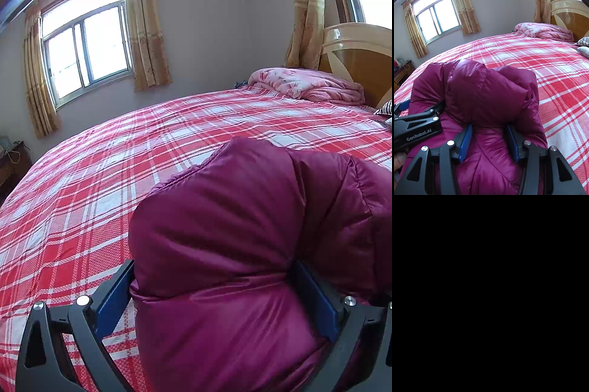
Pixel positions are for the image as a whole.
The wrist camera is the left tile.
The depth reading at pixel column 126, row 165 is 33.7 centimeters.
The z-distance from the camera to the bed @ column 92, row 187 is 30.1 centimeters.
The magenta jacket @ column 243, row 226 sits 8.7 centimeters from the camera.
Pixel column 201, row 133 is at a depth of 38.9 centimeters.
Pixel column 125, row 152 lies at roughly 40.2 centimeters from the camera.
